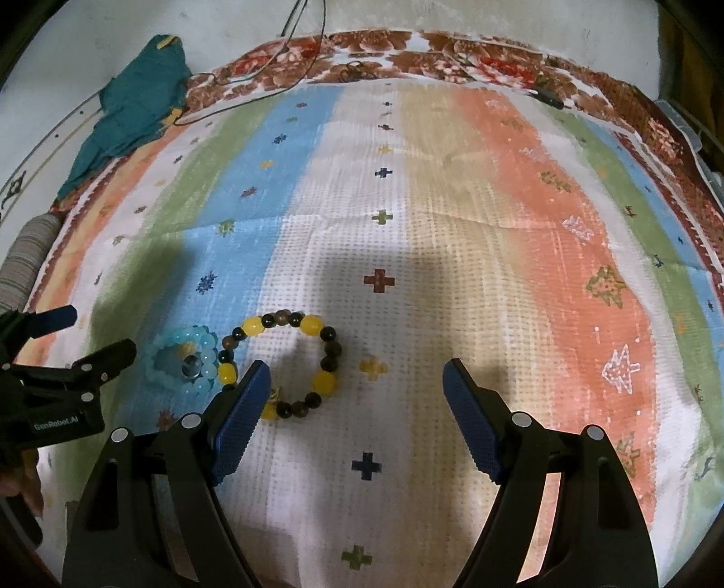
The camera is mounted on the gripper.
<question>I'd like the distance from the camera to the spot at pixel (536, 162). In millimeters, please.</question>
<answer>254 millimeters</answer>
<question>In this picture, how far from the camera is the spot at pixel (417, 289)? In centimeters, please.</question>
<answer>18.0 centimeters</answer>
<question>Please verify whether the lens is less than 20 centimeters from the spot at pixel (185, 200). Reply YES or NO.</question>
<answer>NO</answer>
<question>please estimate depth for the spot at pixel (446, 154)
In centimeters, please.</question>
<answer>26.4 centimeters</answer>
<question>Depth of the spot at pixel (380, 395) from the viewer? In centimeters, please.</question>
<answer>14.9 centimeters</answer>
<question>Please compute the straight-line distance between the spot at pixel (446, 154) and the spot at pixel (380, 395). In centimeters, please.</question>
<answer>25.2 centimeters</answer>
